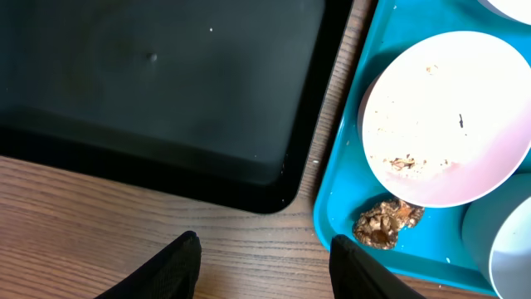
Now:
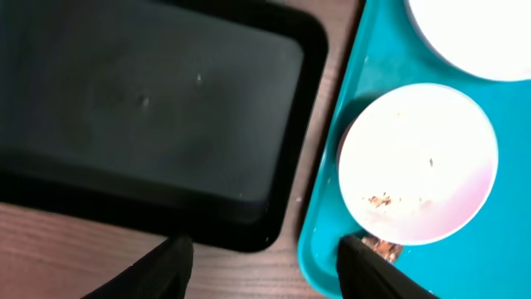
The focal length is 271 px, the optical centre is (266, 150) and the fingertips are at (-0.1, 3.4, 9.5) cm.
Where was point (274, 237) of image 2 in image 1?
[289, 200]
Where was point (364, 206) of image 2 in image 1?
[386, 168]
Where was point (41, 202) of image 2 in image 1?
[53, 158]
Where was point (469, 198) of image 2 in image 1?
[503, 160]
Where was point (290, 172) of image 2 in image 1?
[308, 135]
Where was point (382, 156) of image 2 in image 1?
[408, 116]
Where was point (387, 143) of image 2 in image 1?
[413, 101]
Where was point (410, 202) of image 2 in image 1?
[435, 165]
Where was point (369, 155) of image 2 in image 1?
[394, 115]
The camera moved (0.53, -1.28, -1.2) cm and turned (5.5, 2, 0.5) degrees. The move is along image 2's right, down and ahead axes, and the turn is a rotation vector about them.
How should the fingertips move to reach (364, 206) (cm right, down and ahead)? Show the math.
Match in image 1: (386, 168)
Lens distortion: small
Without the rotation = (386, 168) rotated by (-5.5, -2, -0.5) degrees = (376, 193)
Disparity in y = 193 - 206 = -13 px
Pixels from centre = 193 - 150 = 43 px
Depth = (focal length * move down - pixels from centre * move ahead) / disparity = (271 * (-1.28) - 43 * (-1.2)) / (-13) = (-346.88 - (-51.6)) / (-13) = -295.28 / (-13) = 22.7 cm
Right of the camera = (x - centre x) * depth / focal length = (364 - 266) * 22.7 / 271 = 8.2 cm
Down from the camera = (y - centre y) * depth / focal length = (206 - 150) * 22.7 / 271 = 4.7 cm
From the fingertips = (right, down, depth) - fingertips = (8.2, 4.7, 22.7) - (-0.1, 3.4, 9.5) = (8.3, 1.3, 13.2) cm
Would the fingertips close on that exact spot? no
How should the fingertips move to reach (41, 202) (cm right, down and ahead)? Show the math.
Match in image 1: (53, 158)
Lens distortion: small
Without the rotation = (53, 158) rotated by (-5.5, -2, -0.5) degrees = (36, 187)
Disparity in y = 187 - 202 = -15 px
Pixels from centre = 187 - 150 = 37 px
Depth = (focal length * move down - pixels from centre * move ahead) / disparity = (271 * (-1.28) - 37 * (-1.2)) / (-15) = (-346.88 - (-44.4)) / (-15) = -302.48 / (-15) = 20.2 cm
Right of the camera: about -17.0 cm
Down from the camera: about 3.9 cm
From the fingertips = (right, down, depth) - fingertips = (-17.0, 3.9, 20.2) - (-0.1, 3.4, 9.5) = (-16.9, 0.5, 10.7) cm
Would the fingertips close on that exact spot? no
